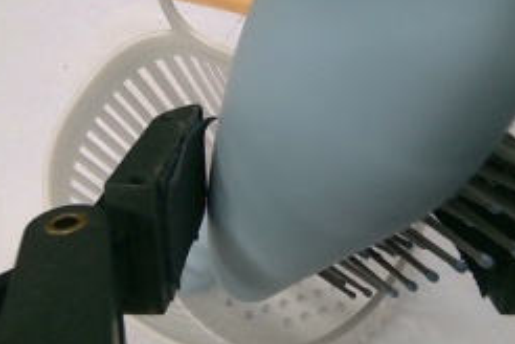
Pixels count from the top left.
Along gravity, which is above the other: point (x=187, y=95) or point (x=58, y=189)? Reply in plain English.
It's point (x=58, y=189).
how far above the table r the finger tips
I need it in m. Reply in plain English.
I'd estimate 0.117m.
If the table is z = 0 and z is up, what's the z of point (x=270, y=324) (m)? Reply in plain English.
Its height is 0.000m.
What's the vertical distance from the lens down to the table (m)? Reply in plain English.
It's 0.215m up.
